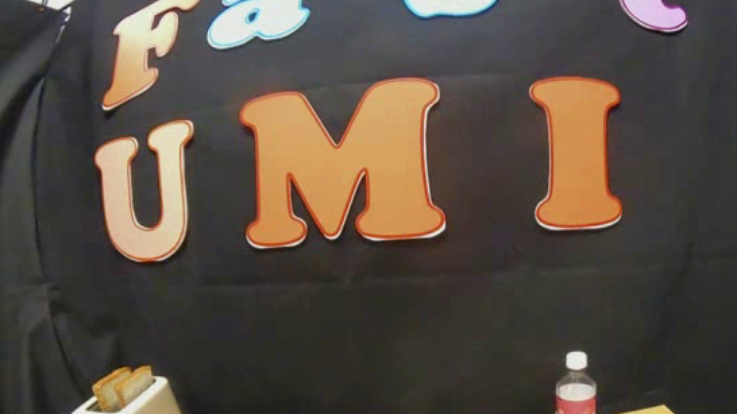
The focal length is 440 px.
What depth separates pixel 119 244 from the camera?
80.8cm

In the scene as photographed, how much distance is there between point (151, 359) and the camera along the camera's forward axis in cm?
79.9

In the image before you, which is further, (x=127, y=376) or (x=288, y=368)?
(x=288, y=368)

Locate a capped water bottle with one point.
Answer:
[574, 406]

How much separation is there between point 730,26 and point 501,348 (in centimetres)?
84.4

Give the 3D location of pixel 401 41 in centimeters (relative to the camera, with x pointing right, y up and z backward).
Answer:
(3.8, 32.3, -70.3)

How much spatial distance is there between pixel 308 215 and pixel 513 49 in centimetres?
45.6

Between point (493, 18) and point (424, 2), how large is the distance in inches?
4.86

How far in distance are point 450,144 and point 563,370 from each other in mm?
468

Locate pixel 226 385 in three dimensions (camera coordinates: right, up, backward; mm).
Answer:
(-294, -369, -760)

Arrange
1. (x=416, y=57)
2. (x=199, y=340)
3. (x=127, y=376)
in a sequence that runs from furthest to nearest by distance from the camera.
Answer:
1. (x=199, y=340)
2. (x=416, y=57)
3. (x=127, y=376)

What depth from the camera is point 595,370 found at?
2.046 ft

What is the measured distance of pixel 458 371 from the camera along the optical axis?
0.670 metres

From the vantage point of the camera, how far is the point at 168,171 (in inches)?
30.73

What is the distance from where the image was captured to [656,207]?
24.15 inches

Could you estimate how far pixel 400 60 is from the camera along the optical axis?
70.1 centimetres

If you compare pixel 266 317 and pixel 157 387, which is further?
pixel 266 317

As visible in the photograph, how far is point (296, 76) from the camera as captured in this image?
2.408 feet
